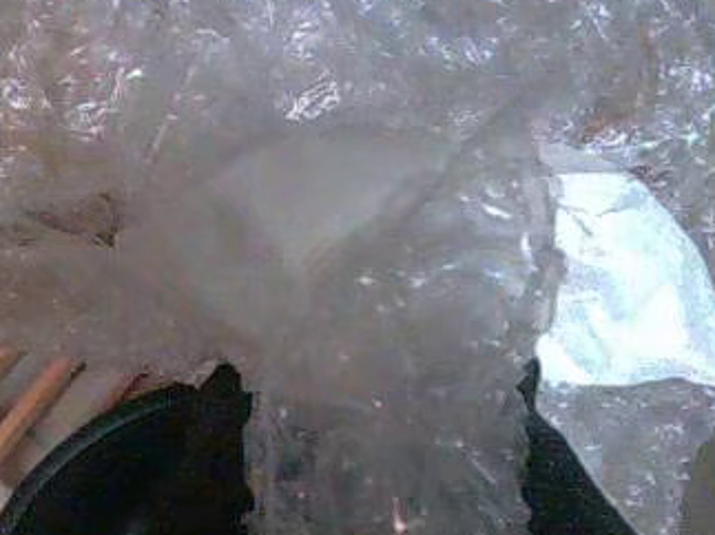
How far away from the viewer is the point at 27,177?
4.05 inches

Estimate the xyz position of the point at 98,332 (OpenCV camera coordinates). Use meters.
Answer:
(-0.031, 0.008, 0.107)

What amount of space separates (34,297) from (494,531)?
2.66 inches

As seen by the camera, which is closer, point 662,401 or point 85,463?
point 662,401

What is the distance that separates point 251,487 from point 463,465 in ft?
0.049

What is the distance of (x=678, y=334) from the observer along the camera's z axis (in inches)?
4.56

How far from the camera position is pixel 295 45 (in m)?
0.100

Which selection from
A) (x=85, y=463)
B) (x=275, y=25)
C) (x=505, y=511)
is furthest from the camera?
(x=85, y=463)

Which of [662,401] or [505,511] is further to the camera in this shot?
[662,401]

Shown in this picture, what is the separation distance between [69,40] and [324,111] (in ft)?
0.102

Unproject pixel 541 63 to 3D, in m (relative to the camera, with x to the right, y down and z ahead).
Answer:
(0.021, -0.024, 0.110)

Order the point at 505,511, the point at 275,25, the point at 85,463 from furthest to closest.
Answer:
the point at 85,463 → the point at 275,25 → the point at 505,511

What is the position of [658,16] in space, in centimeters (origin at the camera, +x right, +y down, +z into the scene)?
(3.8, -3.1, 11.8)

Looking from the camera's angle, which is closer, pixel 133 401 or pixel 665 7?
pixel 665 7

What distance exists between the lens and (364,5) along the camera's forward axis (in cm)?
10.5

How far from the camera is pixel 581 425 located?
11.2 centimetres

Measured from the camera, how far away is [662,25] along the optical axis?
118 millimetres

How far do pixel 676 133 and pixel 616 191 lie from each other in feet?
0.046

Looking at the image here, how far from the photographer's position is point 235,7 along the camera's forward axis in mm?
101

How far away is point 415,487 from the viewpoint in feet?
0.202

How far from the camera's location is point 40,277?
0.105 meters

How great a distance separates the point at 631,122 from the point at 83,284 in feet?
0.229
